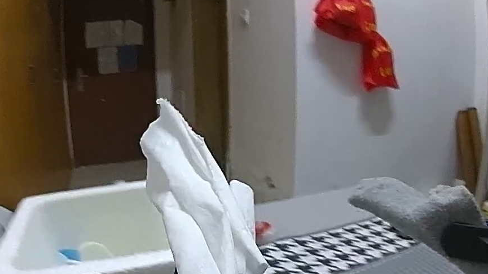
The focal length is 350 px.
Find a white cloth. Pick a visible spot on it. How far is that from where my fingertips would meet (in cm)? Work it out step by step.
Where the fingertips would meet: pixel (208, 271), depth ≈ 13.1 cm
White cloth: pixel (207, 230), depth ≈ 11.6 cm
Forward = object depth - fingertip depth = 11.6 - 13.1 = -1.5 cm
Right of the fingertips ≈ 0.0 cm
Down from the fingertips ≈ -1.8 cm
Straight-line distance = √(forward² + right² + down²) = √((-1.5)² + 0.0² + (-1.8)²) = 2.3 cm
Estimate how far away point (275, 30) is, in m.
1.573
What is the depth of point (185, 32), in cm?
306.5
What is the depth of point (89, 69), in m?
3.574
